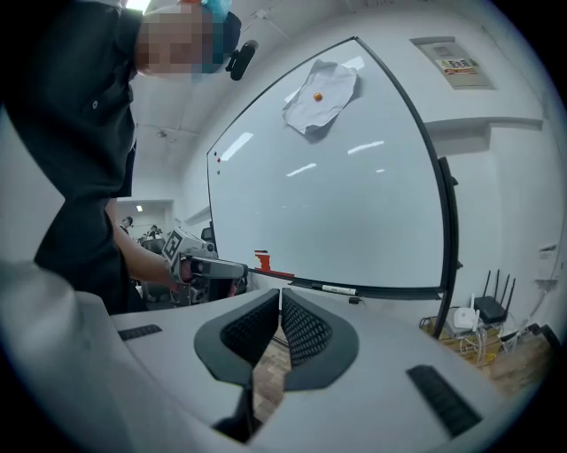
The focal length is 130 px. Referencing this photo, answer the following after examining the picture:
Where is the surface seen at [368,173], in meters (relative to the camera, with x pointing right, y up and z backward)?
(0.236, 0.144, -0.325)

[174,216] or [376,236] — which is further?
[174,216]

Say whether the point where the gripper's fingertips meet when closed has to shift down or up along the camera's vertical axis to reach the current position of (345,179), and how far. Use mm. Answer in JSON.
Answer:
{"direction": "up", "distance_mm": 190}

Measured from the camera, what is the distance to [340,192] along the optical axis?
1.255 ft

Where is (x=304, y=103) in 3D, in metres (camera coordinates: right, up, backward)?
(0.079, 0.454, -0.398)

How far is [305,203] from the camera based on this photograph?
0.464m

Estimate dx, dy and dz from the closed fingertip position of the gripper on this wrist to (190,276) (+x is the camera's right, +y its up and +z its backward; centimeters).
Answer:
(-17.5, -4.7, -11.7)

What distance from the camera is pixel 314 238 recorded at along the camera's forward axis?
462 mm

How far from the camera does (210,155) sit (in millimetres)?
913

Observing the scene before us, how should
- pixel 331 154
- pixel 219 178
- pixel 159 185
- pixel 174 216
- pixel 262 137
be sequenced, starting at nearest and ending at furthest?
1. pixel 331 154
2. pixel 262 137
3. pixel 219 178
4. pixel 159 185
5. pixel 174 216

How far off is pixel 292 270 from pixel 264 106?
2.517 ft

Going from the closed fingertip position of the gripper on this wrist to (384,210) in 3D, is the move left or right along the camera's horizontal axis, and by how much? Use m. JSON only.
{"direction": "right", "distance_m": 0.281}

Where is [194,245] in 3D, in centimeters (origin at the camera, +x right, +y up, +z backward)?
(-18.4, -4.2, -24.9)

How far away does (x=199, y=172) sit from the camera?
6.744ft

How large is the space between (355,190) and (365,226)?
10.8 centimetres

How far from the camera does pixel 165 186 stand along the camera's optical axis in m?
2.567

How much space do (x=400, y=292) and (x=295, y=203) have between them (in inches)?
17.50

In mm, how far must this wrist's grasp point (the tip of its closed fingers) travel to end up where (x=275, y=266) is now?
514

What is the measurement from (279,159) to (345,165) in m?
0.263

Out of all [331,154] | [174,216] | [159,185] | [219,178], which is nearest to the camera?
[331,154]

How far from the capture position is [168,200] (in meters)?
2.736

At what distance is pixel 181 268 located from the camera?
215mm

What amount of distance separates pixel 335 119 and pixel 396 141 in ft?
0.652

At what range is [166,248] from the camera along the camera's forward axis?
0.238 m

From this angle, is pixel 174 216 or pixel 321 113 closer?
pixel 321 113

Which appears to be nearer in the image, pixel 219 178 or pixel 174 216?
pixel 219 178

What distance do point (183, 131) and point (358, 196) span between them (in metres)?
2.951
